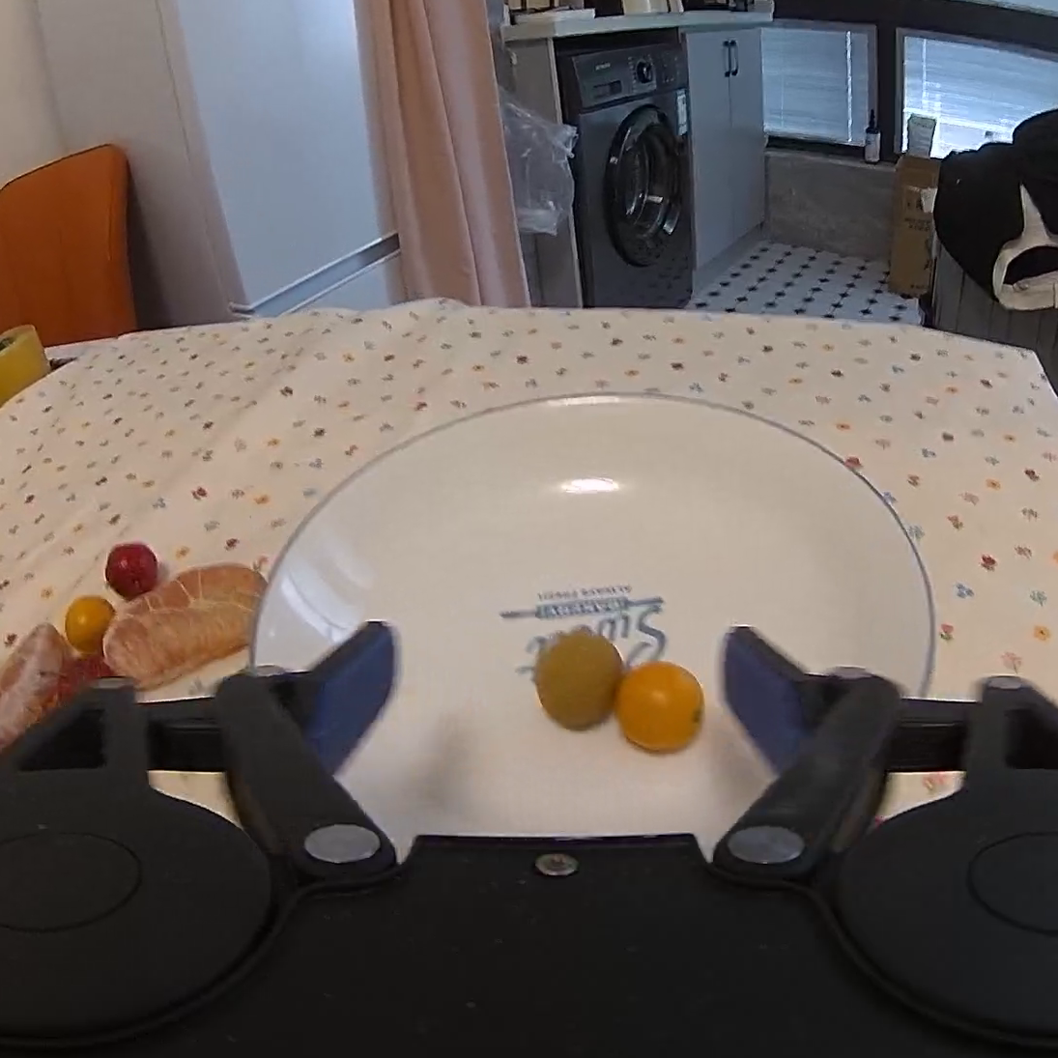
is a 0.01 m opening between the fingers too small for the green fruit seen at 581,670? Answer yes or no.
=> yes
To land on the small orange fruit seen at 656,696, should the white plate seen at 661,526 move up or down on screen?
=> down
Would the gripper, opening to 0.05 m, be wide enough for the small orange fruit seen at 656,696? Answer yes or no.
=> yes
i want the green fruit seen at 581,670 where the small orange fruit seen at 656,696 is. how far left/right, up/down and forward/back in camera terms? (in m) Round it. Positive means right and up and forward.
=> (+0.02, +0.00, -0.01)
